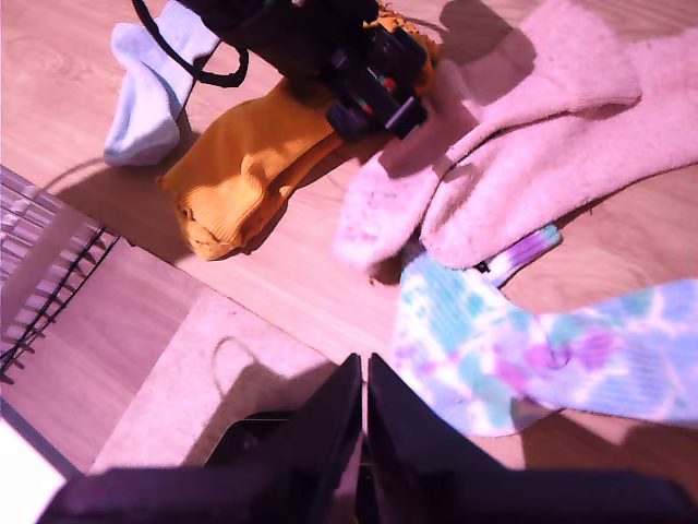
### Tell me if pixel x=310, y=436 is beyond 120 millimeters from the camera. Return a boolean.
false

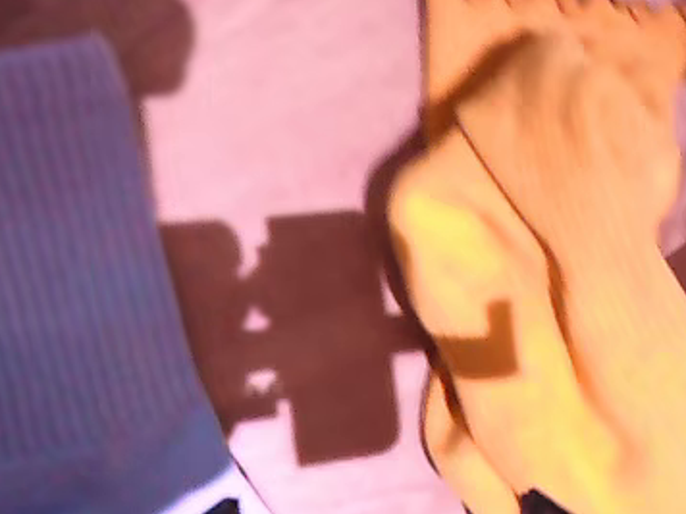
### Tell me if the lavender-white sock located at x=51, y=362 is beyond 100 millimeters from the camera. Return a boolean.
true

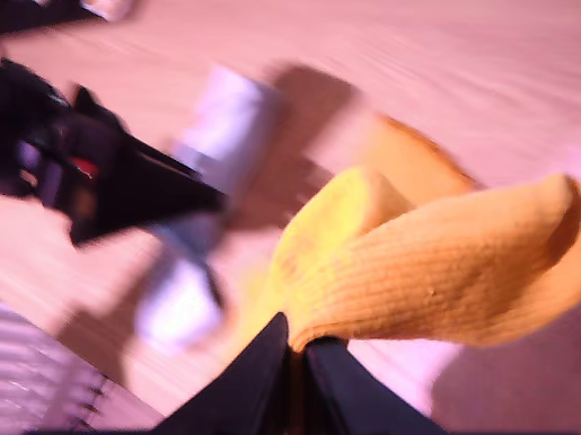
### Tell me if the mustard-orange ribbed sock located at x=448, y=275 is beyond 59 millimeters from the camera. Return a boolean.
true

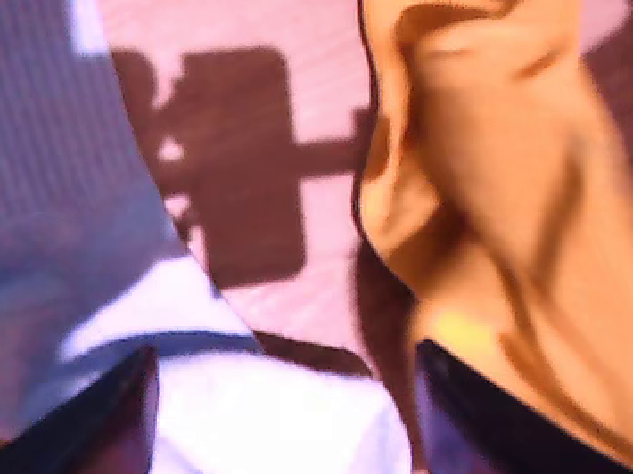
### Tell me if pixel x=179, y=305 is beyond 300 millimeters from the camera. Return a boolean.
false

